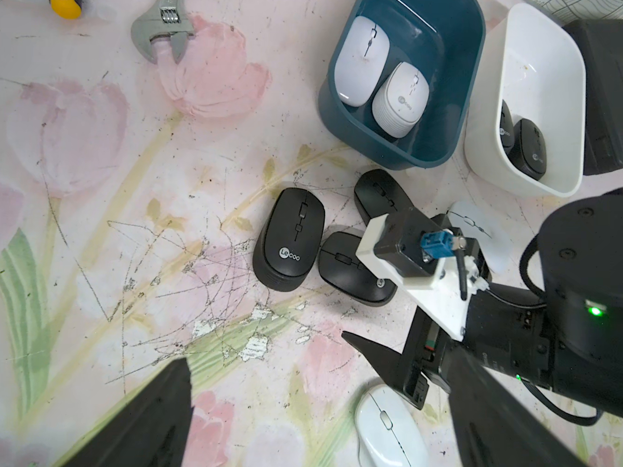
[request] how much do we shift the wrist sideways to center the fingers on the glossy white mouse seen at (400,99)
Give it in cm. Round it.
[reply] 9 to the right
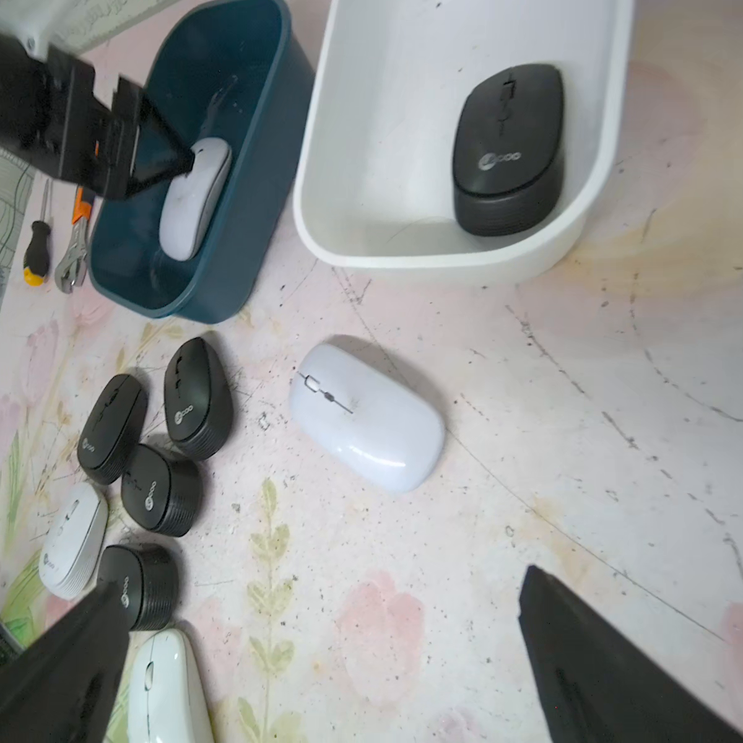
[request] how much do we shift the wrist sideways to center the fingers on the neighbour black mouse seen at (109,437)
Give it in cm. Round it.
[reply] 19 to the left
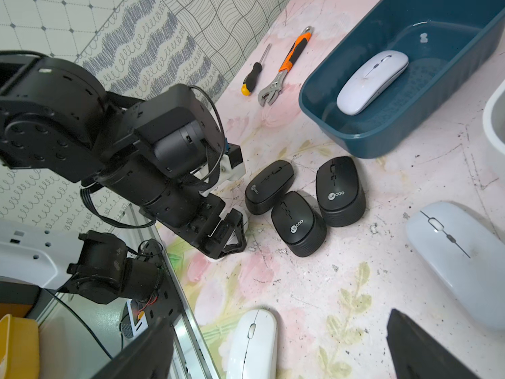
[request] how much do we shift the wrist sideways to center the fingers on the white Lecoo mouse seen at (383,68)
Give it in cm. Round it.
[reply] 15 to the right
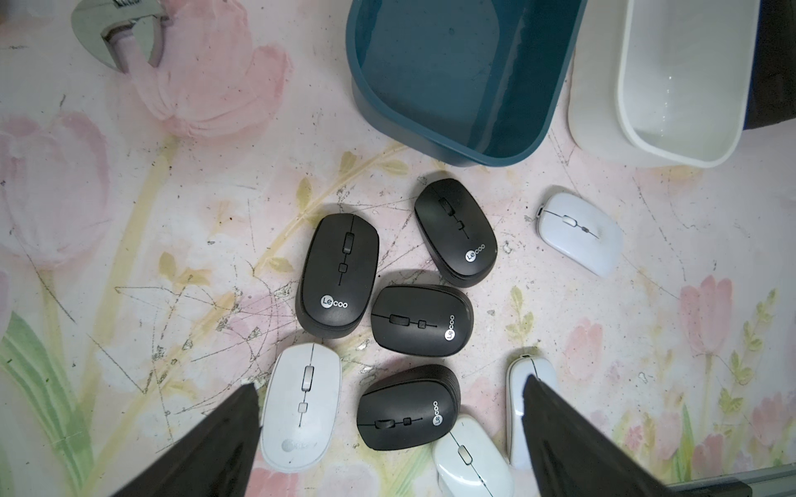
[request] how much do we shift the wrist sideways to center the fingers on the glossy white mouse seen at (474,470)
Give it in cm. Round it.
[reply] 8 to the right
